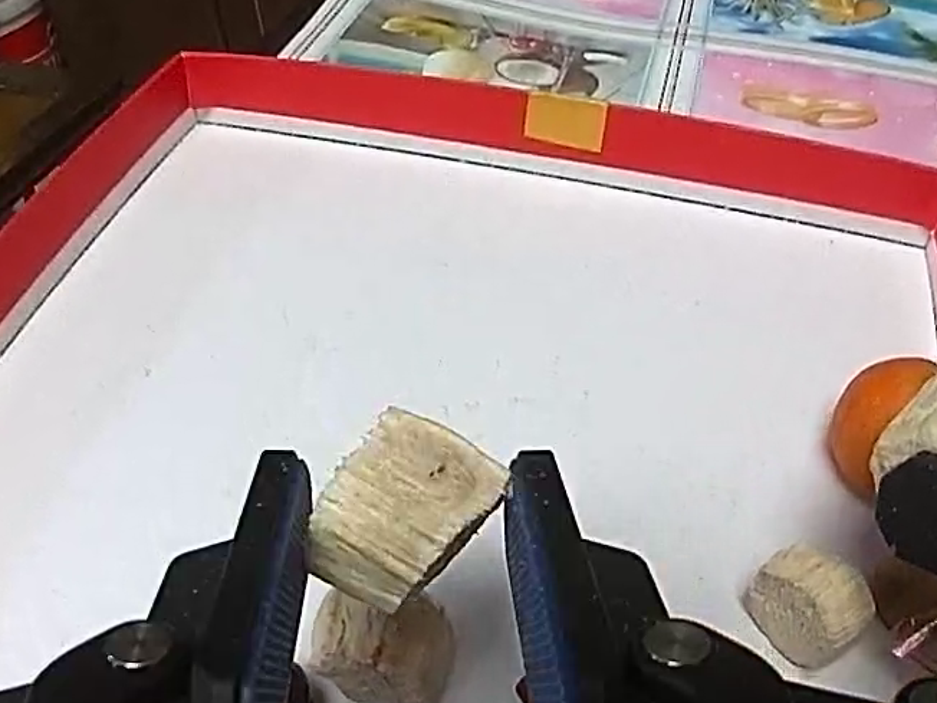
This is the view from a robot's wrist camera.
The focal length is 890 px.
The width of the pale sugarcane chunk near [404, 502] is 1.8 cm.
The real-world length of the pale sugarcane chunk near [404, 502] comes to approximately 2.6 cm.
The red-rimmed white tray near [269, 255] lies at a distance from the pale sugarcane chunk near [404, 502] of about 15.5 cm.
From the lens, the pale sugarcane chunk near [404, 502] is about 10.7 cm away.
Depth comparison of the orange near [875, 398] and the red-rimmed white tray: the farther is the red-rimmed white tray.
